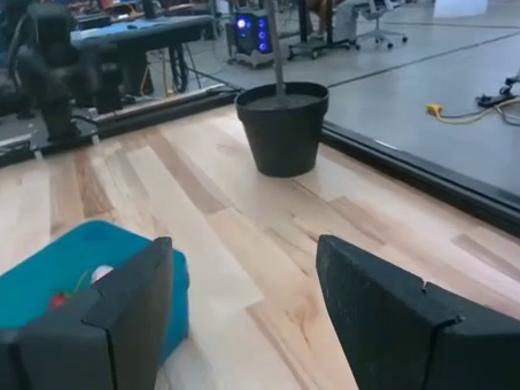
**whats the distance gripper tips -> the tupperware located at (61, 286)**
Around 26.0 centimeters to the tupperware located at (61, 286).

